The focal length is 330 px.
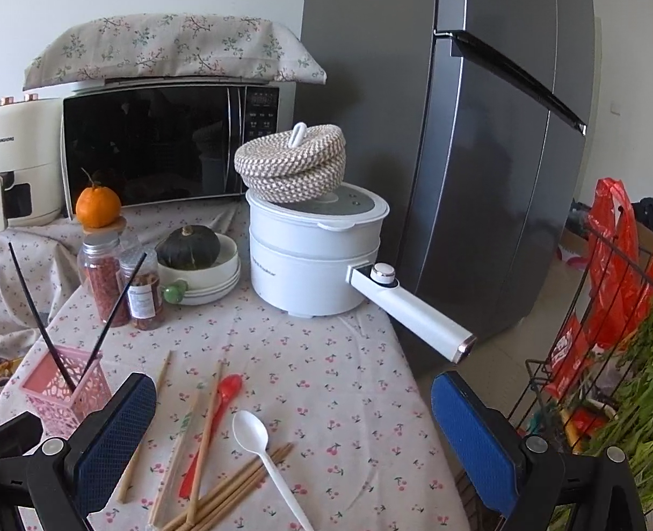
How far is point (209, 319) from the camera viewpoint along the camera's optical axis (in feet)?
1.644

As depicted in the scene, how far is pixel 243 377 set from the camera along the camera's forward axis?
16.14 inches

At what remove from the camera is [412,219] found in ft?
2.026

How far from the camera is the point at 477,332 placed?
0.913 metres

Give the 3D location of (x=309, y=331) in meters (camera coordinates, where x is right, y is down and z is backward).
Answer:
(-0.027, 0.103, -0.513)

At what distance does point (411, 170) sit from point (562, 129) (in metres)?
0.586

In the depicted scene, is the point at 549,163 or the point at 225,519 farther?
the point at 549,163

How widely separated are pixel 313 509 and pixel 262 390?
0.564 feet

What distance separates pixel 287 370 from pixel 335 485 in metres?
0.180

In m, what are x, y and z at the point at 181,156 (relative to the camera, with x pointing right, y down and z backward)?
(-0.287, -0.222, -0.594)

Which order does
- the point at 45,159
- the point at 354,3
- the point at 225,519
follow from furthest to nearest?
the point at 354,3 → the point at 45,159 → the point at 225,519

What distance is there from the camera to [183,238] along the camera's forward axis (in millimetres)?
511

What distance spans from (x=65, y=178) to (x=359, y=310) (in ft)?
2.059

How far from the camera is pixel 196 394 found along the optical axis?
1.205 ft

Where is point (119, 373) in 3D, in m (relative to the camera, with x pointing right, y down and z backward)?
(-0.277, 0.145, -0.365)

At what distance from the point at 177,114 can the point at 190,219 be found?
0.241 metres

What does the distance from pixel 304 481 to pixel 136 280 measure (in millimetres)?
347

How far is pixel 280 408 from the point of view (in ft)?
1.234

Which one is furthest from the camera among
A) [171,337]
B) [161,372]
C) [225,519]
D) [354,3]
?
[354,3]

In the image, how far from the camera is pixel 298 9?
0.808 metres

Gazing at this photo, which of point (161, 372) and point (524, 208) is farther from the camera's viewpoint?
point (524, 208)

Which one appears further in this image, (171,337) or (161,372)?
(171,337)

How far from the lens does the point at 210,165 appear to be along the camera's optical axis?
0.637 m
